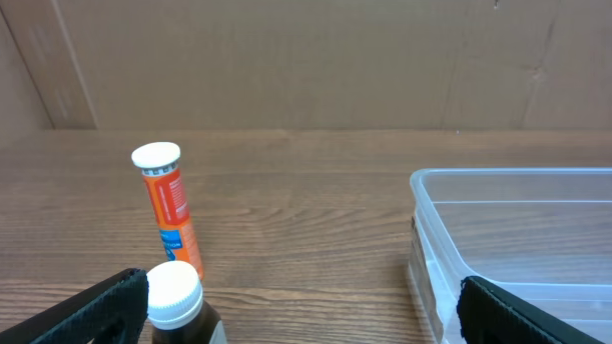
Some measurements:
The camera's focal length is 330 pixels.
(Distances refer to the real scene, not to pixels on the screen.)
Distance of pixel (x=98, y=240) relative to pixel (x=503, y=11)? Answer: 66 cm
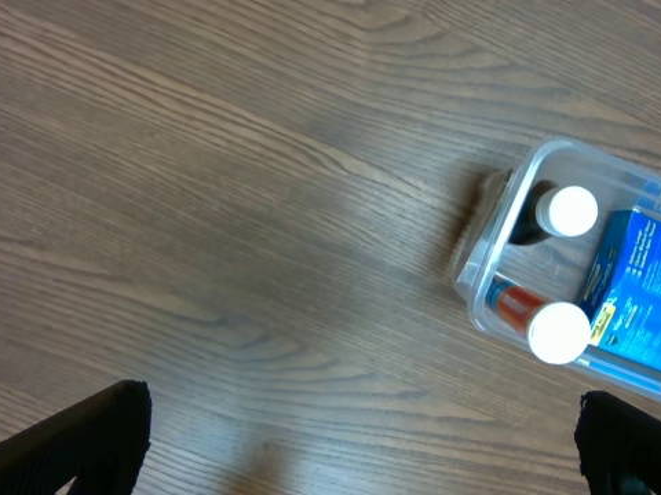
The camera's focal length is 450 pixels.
Distance of pixel (x=55, y=351) relative to pixel (x=606, y=19)? Answer: 53 cm
